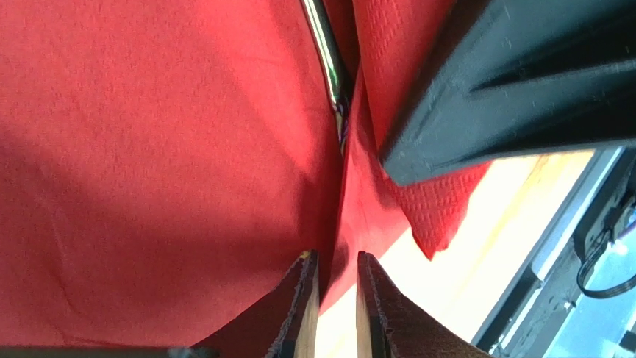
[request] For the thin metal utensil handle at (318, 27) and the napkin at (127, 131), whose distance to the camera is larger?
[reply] the thin metal utensil handle
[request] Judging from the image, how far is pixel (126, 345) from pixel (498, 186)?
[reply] 18.8 cm
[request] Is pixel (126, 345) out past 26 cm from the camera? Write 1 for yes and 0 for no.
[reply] 0
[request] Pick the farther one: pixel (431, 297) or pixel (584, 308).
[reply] pixel (584, 308)
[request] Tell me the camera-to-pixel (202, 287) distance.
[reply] 12.8 cm
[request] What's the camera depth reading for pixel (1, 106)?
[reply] 8.7 cm
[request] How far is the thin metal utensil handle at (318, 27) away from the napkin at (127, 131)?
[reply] 5.4 cm
